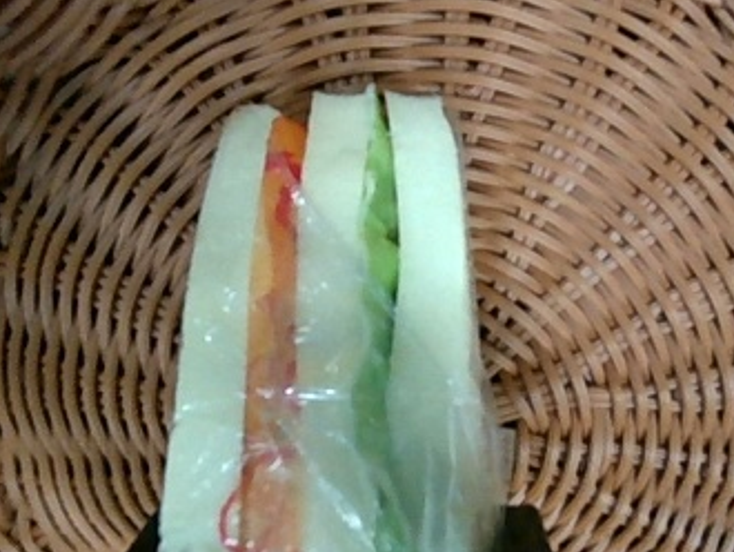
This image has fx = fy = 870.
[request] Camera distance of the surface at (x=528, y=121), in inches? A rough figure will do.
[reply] 7 in
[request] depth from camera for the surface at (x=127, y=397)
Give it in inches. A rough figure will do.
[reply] 8 in
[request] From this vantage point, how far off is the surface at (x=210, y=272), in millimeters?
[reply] 152 mm
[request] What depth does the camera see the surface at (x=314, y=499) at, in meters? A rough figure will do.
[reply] 0.14 m
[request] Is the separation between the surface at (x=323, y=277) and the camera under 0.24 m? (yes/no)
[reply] yes
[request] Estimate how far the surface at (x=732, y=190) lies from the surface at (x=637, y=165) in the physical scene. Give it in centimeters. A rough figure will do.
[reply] 2 cm
